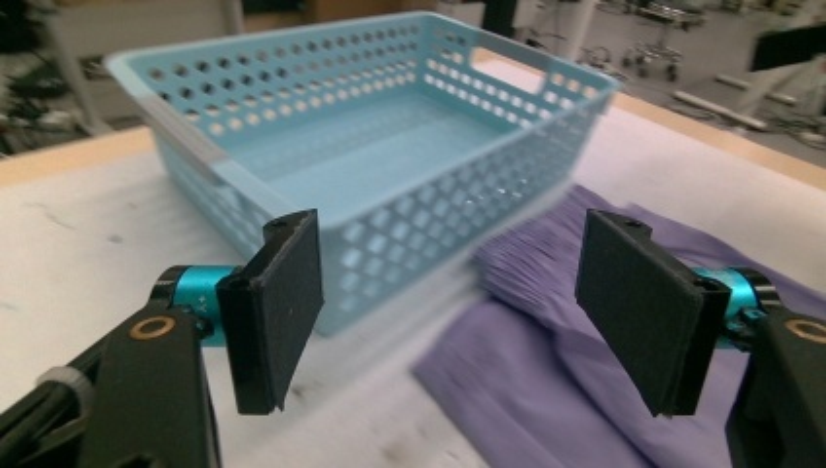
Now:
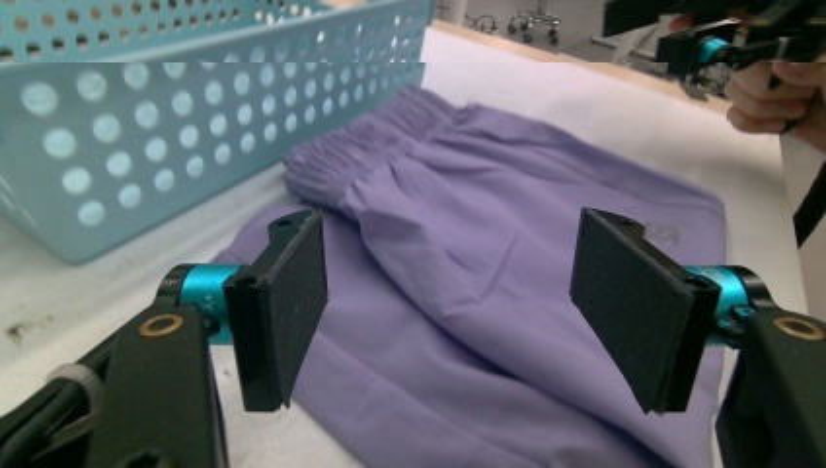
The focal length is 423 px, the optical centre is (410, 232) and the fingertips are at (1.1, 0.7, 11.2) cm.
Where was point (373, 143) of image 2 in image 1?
[555, 250]
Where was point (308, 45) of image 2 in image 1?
[506, 159]
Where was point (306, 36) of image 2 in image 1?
[507, 153]
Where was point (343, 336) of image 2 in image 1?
[547, 440]
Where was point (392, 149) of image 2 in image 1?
[571, 256]
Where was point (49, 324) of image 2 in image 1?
[319, 389]
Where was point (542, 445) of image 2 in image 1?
out of view
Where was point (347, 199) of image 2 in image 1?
[548, 313]
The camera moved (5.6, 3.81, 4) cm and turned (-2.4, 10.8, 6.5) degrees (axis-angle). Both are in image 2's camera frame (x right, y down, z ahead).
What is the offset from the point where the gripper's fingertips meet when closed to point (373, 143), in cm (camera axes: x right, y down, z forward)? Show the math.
Match in image 1: (555, 250)
Lens distortion: small
With the camera's turn undone = (555, 250) rotated by (2.4, -10.8, -6.5) degrees = (471, 220)
Shift in x = 471 - 373 = 98 px
Pixels from centre = 471 - 410 = 61 px
Depth = (focal length · move right - pixels from centre · move ahead) / shift = (423 · 5.6 - 61 · 4) / 98 = (2368.8 - 244) / 98 = 2124.8 / 98 = 21.7 cm
Right of the camera = (x - centre x) · depth / focal length = (373 - 410) · 21.7 / 423 = -1.9 cm
Down from the camera = (y - centre y) · depth / focal length = (143 - 232) · 21.7 / 423 = -4.6 cm
Offset = (right, down, depth) - fingertips = (-1.9, -4.6, 21.7) - (1.1, 0.7, 11.2) = (-3.0, -5.3, 10.5) cm
Between the fingers? no
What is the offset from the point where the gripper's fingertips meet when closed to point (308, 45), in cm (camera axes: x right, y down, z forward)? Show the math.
Match in image 1: (506, 159)
Lens distortion: small
With the camera's turn undone = (506, 159) rotated by (2.4, -10.8, -6.5) degrees = (416, 137)
Shift in x = 416 - 308 = 108 px
Pixels from centre = 416 - 410 = 6 px
Depth = (focal length · move right - pixels from centre · move ahead) / shift = (423 · 5.6 - 6 · 4) / 108 = (2368.8 - 24) / 108 = 2344.8 / 108 = 21.7 cm
Right of the camera = (x - centre x) · depth / focal length = (308 - 410) · 21.7 / 423 = -5.2 cm
Down from the camera = (y - centre y) · depth / focal length = (45 - 232) · 21.7 / 423 = -9.6 cm
Offset = (right, down, depth) - fingertips = (-5.2, -9.6, 21.7) - (1.1, 0.7, 11.2) = (-6.3, -10.3, 10.5) cm
Between the fingers? no
